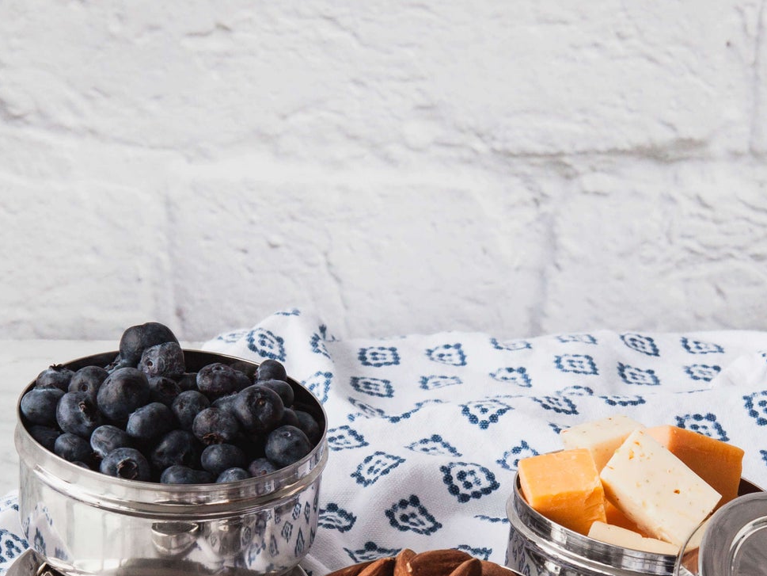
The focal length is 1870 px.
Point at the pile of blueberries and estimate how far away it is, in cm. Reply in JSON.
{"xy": [169, 416], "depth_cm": 56.0}
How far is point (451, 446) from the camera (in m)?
0.714
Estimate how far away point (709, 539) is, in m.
0.565
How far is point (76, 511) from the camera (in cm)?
55.6
